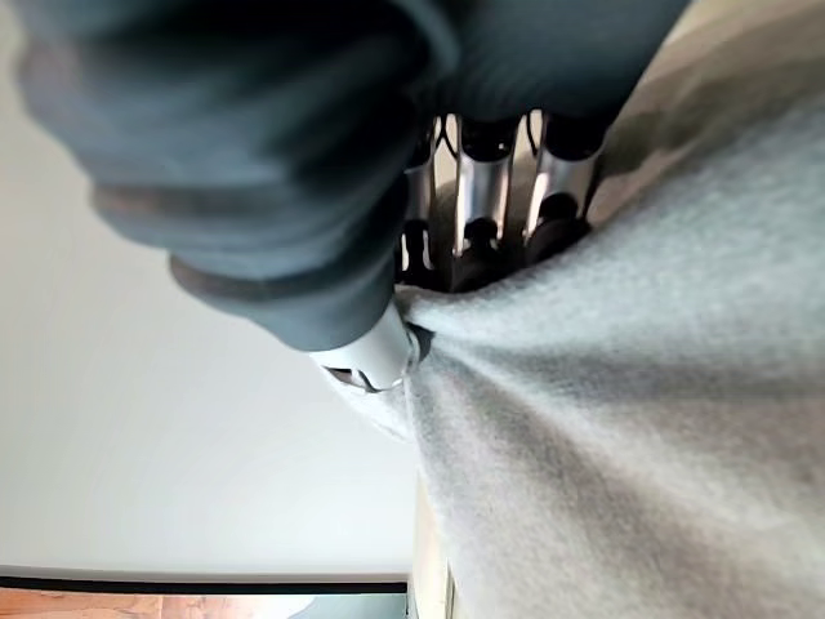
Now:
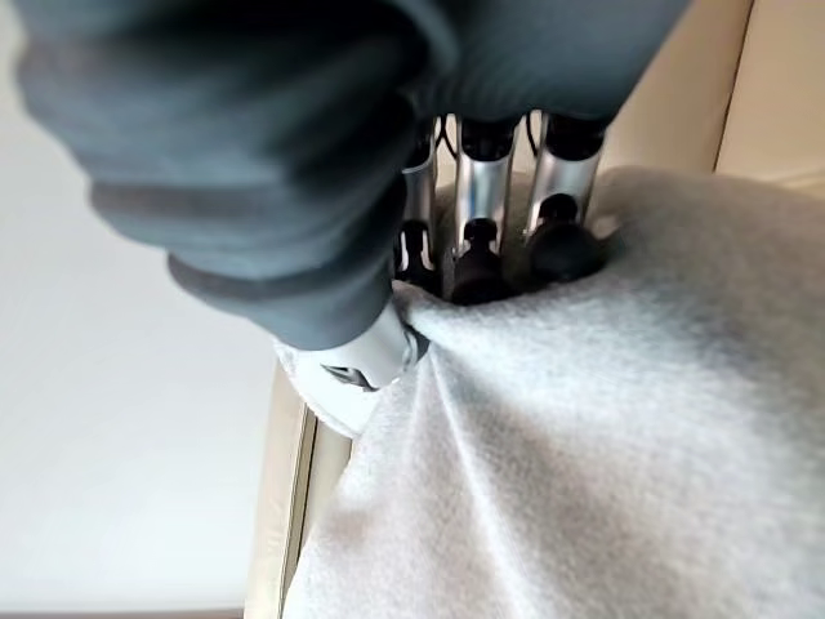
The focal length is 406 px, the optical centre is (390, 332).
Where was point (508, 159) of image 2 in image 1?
on the gripper
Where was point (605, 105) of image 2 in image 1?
on the gripper
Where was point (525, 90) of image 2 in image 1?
on the gripper
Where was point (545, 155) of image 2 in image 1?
on the gripper
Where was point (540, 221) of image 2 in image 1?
on the gripper
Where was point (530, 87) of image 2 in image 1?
on the gripper
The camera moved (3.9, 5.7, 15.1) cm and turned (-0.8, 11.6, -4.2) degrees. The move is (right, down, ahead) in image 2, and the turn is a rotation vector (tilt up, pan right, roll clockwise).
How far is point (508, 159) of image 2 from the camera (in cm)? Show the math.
In image 1: it moves with the camera, so can't triangulate
Estimated depth ≈ 10.2 cm
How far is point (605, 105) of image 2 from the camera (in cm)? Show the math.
In image 1: it moves with the camera, so can't triangulate
Estimated depth ≈ 7.8 cm
